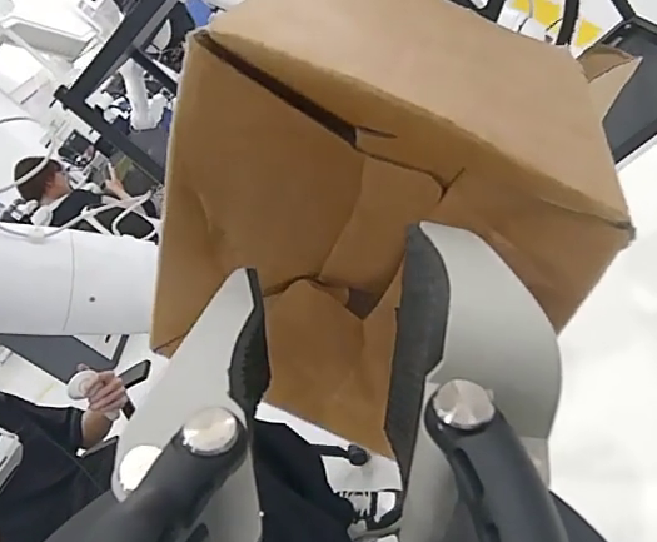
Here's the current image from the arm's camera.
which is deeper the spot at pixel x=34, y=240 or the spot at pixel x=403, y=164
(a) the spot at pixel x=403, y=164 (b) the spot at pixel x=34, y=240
(b) the spot at pixel x=34, y=240

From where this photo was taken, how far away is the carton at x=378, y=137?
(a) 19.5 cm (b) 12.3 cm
(b) 12.3 cm

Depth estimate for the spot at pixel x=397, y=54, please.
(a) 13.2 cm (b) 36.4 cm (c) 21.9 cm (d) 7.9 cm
(a) 13.2 cm

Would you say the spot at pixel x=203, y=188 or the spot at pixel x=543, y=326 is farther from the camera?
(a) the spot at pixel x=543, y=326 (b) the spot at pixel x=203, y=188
(b) the spot at pixel x=203, y=188

